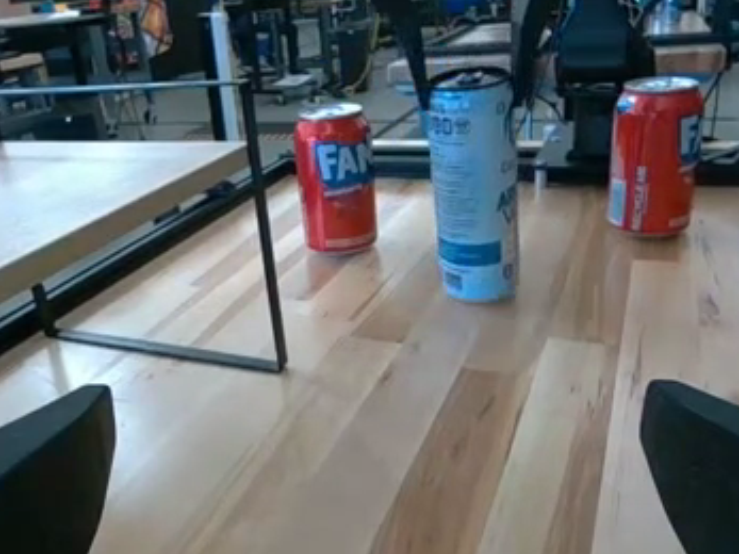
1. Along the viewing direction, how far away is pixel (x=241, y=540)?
30.5 centimeters
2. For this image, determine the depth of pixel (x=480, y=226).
47.4 centimeters
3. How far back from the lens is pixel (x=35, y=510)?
7.9 centimeters
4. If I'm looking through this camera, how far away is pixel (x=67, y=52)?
404.7 centimeters
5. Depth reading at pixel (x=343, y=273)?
57.9 centimeters
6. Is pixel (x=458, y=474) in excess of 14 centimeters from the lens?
Yes
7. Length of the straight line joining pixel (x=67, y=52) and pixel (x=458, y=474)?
439.7 centimeters
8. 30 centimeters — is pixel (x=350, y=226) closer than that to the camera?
No
